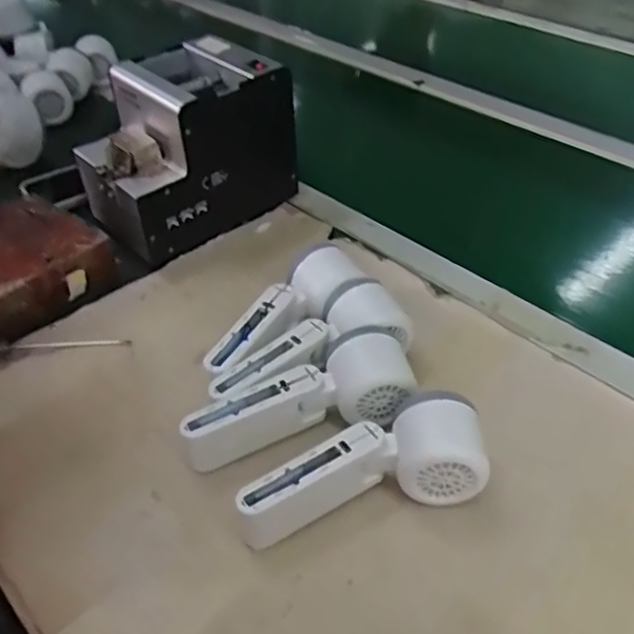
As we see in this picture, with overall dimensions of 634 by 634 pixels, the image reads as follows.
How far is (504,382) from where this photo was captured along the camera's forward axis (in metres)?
0.503

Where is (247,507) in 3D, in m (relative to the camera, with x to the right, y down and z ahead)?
(-0.041, 0.112, 0.389)

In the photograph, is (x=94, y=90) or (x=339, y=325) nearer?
(x=339, y=325)

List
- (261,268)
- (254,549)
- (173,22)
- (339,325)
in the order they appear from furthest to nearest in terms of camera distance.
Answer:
(173,22) > (261,268) > (339,325) > (254,549)

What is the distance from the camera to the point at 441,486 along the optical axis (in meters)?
0.417

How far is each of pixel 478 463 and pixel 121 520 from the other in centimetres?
23.3

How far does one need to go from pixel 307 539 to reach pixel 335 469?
0.050 metres

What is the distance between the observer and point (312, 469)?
0.412m

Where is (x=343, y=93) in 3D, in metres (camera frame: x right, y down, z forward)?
(0.063, -0.528, 1.557)

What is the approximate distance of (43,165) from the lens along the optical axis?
2.321 feet

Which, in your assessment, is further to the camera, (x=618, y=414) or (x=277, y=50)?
(x=277, y=50)

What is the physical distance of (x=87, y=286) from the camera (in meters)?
0.589

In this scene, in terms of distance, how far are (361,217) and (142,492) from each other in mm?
356

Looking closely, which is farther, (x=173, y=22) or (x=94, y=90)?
(x=173, y=22)

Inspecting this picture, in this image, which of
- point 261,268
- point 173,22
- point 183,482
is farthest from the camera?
point 173,22

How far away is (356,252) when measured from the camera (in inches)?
23.79

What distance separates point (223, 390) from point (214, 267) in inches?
6.78

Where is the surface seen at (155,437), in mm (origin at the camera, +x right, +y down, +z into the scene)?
(-112, 84, 458)

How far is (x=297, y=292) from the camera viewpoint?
531 mm

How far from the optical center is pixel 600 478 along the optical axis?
445mm

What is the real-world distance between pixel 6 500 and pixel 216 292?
0.224 m

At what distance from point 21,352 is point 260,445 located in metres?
0.210

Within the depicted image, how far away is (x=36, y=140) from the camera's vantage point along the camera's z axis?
0.662 meters
